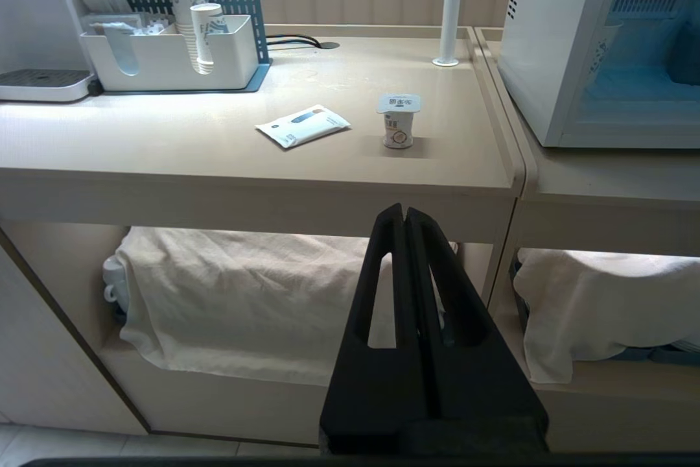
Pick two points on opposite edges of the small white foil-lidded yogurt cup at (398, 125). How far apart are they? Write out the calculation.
Real size ≈ 7.8 cm
Edge pixels: (398, 94), (398, 148)
Size in the image = 148 − 94 = 54 px
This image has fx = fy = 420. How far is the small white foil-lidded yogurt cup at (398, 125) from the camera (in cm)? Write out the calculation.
Distance from the camera = focal length × real size / size in the image = 420 × 7.8 / 54 = 60.7 cm
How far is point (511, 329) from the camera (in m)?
0.964
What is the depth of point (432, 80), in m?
0.845
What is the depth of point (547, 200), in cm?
55.4
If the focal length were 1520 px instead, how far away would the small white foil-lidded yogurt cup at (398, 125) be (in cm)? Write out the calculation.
Distance from the camera = focal length × real size / size in the image = 1520 × 7.8 / 54 = 219.6 cm
